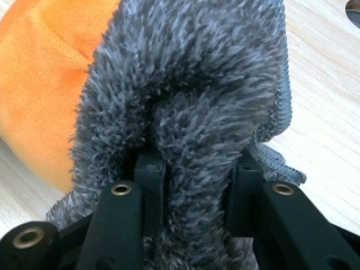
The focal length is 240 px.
- How much farther than the grey cloth at (193, 84) is the point at (352, 172) from the camera?
- 11.6cm more distance.
- How far is the point at (202, 214) away from the grey cloth at (193, 84)?
- I get 4.1cm.
- How much is the distance from the point at (198, 237) to the point at (10, 115)?
- Straight line: 10.5cm.
- Depth of the point at (10, 115) from the viewer?
- Roughly 11.4cm from the viewpoint.
- Compute the depth of the point at (202, 214) in camera coordinates.
- Roughly 7.8cm from the viewpoint.
- How far apart, point to point, are the point at (352, 172) and the point at (214, 181)?
- 16.4cm
- Please tell me the depth of the point at (198, 237) as seen from the camera.
- Approximately 8.0cm.
